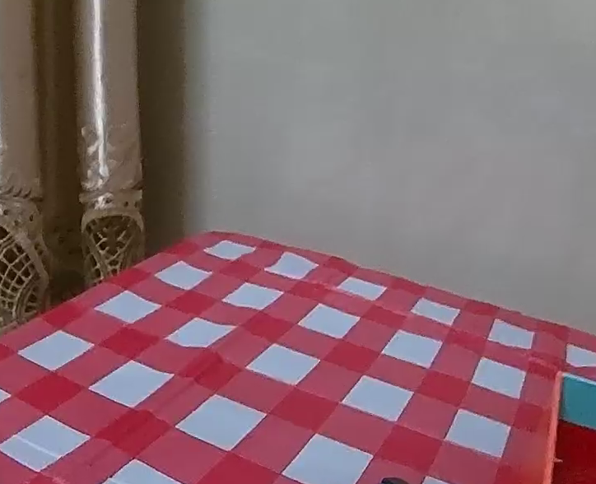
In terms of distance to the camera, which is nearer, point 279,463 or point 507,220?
point 279,463

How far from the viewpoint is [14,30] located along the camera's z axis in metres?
0.457

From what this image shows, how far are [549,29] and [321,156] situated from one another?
224 mm

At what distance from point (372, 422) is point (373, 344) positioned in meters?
0.080

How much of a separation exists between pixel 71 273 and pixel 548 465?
48.6 centimetres

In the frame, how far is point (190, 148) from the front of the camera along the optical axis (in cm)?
58.7

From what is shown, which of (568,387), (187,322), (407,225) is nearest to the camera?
(568,387)

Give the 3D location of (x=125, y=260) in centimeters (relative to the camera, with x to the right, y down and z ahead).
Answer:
(-16.0, 1.6, 56.1)

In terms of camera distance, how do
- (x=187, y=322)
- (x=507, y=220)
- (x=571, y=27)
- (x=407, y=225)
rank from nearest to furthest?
(x=187, y=322), (x=571, y=27), (x=507, y=220), (x=407, y=225)

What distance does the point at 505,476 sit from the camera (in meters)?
0.264

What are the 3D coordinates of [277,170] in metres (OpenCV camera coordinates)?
(-0.017, -0.064, 0.553)

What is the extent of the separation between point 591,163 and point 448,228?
0.132 metres

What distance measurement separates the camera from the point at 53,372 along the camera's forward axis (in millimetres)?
305

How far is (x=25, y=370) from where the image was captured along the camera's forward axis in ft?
0.990

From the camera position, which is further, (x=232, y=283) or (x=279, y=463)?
(x=232, y=283)

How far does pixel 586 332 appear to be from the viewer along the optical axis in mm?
418

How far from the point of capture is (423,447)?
10.96 inches

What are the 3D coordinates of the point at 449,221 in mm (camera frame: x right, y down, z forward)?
(124, -19, 496)

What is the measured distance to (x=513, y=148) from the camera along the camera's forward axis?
458 mm

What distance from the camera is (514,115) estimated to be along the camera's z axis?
451 millimetres

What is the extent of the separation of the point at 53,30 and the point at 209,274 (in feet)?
0.871

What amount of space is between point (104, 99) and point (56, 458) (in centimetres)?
35.7

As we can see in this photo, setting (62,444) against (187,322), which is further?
(187,322)
